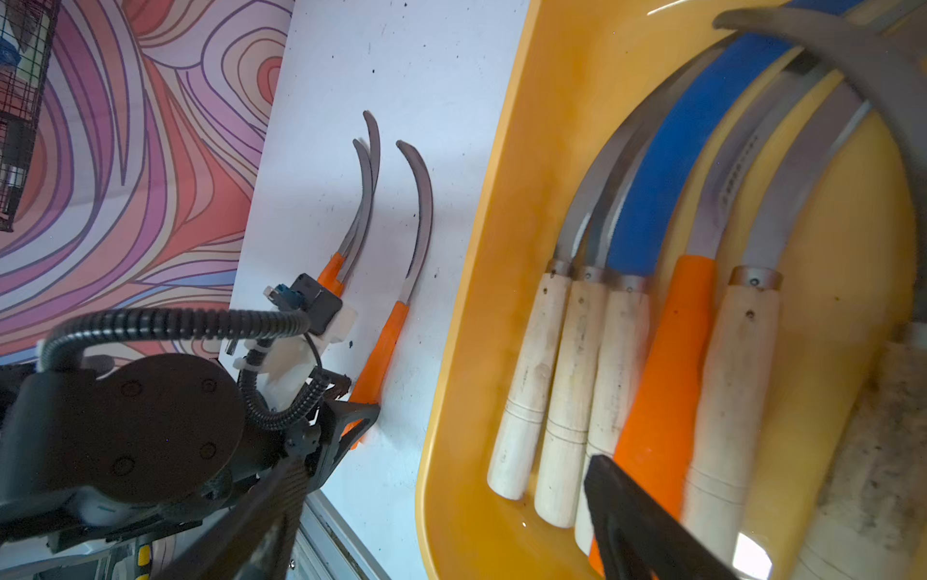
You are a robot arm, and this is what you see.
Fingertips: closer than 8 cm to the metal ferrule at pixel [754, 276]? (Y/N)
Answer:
N
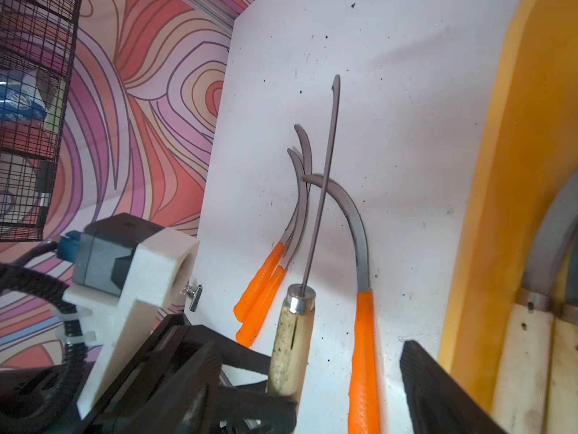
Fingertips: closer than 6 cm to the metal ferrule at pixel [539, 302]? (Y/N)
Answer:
N
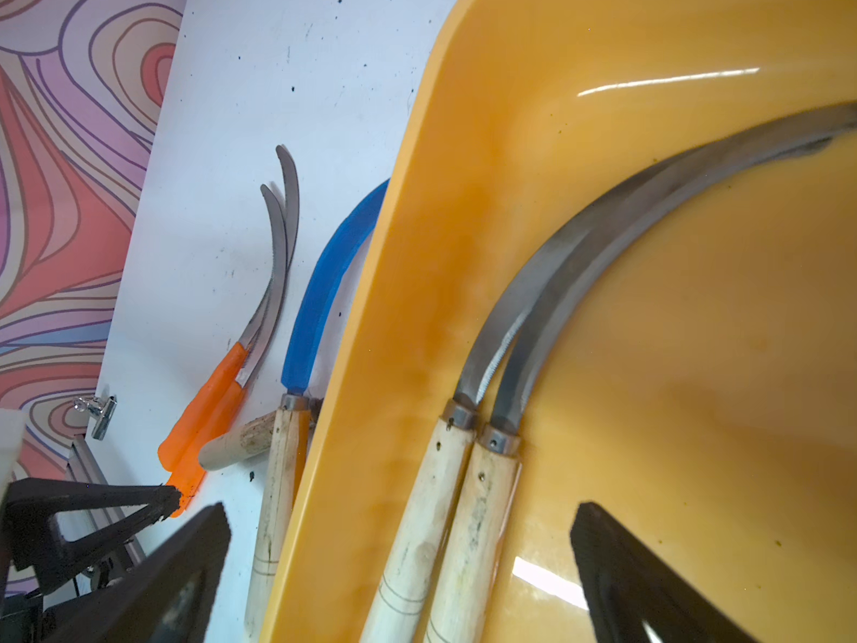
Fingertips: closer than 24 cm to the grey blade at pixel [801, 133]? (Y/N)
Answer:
Y
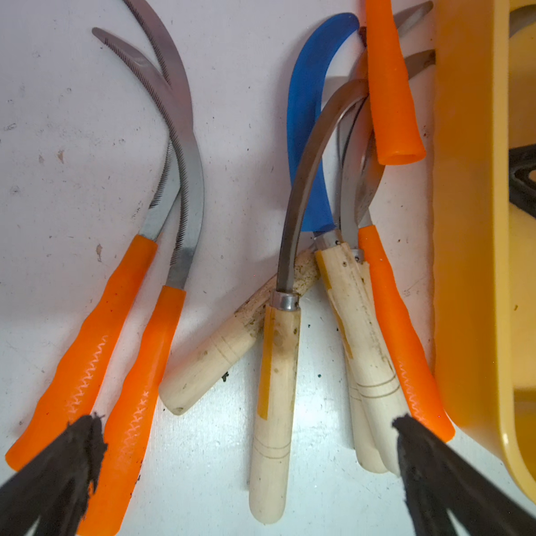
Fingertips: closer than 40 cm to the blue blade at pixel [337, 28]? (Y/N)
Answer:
Y
